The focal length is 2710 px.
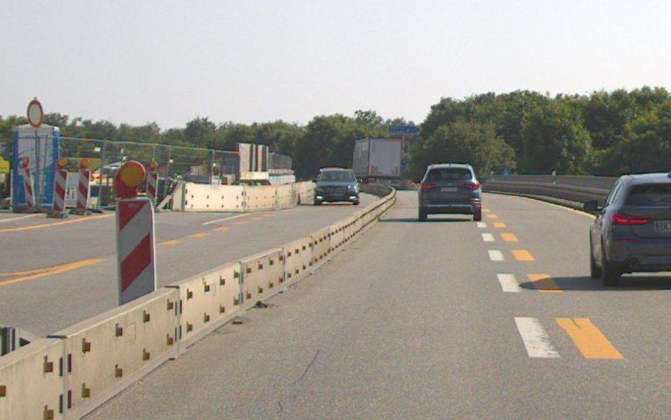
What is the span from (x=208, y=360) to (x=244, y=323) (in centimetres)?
415

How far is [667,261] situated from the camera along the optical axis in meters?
33.1

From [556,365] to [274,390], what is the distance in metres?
2.88

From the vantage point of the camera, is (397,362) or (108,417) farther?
(397,362)

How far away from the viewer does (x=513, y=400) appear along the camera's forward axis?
17.5m

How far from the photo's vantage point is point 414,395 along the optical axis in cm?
1768

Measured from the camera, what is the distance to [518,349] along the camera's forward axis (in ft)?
72.3

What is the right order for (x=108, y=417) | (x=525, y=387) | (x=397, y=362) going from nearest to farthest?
(x=108, y=417) < (x=525, y=387) < (x=397, y=362)

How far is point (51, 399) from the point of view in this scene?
1393 cm

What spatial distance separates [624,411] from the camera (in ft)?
55.2

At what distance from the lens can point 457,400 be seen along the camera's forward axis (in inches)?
686

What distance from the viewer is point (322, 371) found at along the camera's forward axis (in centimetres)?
1980

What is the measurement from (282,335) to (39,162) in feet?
160

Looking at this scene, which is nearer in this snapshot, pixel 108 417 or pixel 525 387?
pixel 108 417

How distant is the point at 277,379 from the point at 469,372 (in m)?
1.60

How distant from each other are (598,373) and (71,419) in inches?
244

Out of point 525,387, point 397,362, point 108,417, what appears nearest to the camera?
point 108,417

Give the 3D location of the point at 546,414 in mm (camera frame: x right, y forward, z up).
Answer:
(1284, 16476, -1239)

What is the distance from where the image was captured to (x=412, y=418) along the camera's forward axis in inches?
640

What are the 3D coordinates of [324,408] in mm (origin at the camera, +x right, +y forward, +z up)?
(-64, 16829, -1220)

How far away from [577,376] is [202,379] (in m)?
2.67

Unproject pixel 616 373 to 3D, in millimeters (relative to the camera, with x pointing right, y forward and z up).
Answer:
(2030, 19533, -1176)
